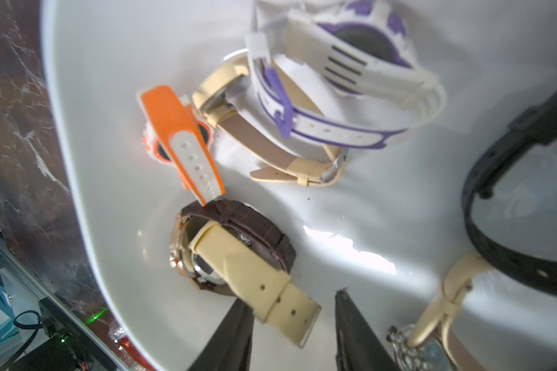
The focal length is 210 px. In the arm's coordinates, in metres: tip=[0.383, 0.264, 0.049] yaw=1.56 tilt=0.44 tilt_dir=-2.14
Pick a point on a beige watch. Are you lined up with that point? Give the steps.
Beige watch: at (291, 169)
Going straight down, the gripper lands at: (313, 259)
Gap right in the picture: about -0.009 m
Gap up in the picture: about 0.054 m
Picture right, in the arm's axes = (cos(yaw), sin(yaw)) = (cos(1.56), sin(1.56)) = (0.011, 1.000)
Picture up, in the arm's axes = (-sin(yaw), cos(yaw)) = (-1.000, 0.011)
Move = gap right * picture right + gap up * picture up = -0.009 * (0.011, 1.000) + 0.054 * (-1.000, 0.011) = (-0.054, -0.008) m
New position = tip + move = (0.383, 0.264) + (-0.054, -0.008) = (0.329, 0.256) m
Length of the move = sqrt((-0.054)^2 + (-0.008)^2) = 0.055 m
Lined up (within 0.02 m)? 0.055 >= 0.02, so no
